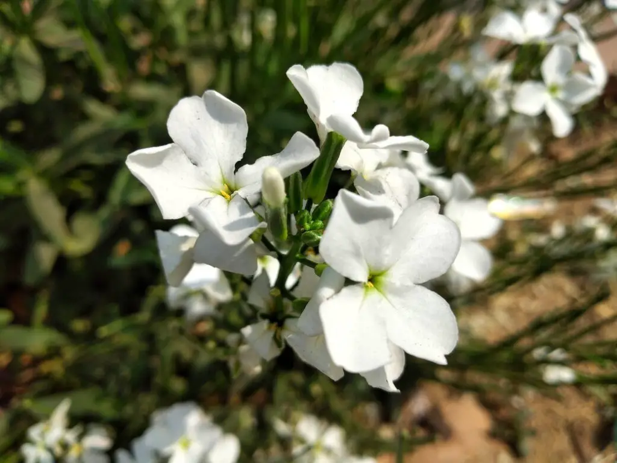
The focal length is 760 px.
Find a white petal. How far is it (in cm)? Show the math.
Pixel: (210, 133)
Endpoints: (188, 97), (232, 179)
Size in pixels = √((232 − 188)² + (179 − 97)²) = 93 px
Actual size ≈ 1.3 cm
Depth = focal length × actual size / size in pixels = 760 × 1.3 / 93 = 10.6 cm
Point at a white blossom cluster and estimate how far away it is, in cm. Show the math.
Pixel: (311, 236)
Endpoints: (132, 152), (454, 316)
Size in pixels = √((454 − 132)² + (316 − 152)²) = 361 px
Actual size ≈ 5.1 cm
Depth = focal length × actual size / size in pixels = 760 × 5.1 / 361 = 10.7 cm
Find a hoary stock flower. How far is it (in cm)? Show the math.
Pixel: (387, 283)
Endpoints: (385, 364), (389, 207)
Size in pixels = √((389 − 385)² + (364 − 207)²) = 157 px
Actual size ≈ 2.1 cm
Depth = focal length × actual size / size in pixels = 760 × 2.1 / 157 = 10.2 cm
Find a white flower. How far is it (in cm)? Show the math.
Pixel: (211, 166)
Endpoints: (128, 158), (308, 164)
Size in pixels = √((308 − 128)² + (164 − 158)²) = 180 px
Actual size ≈ 2.6 cm
Depth = focal length × actual size / size in pixels = 760 × 2.6 / 180 = 11.0 cm
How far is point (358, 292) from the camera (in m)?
0.10
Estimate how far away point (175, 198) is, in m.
0.10
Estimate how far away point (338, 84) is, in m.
0.11
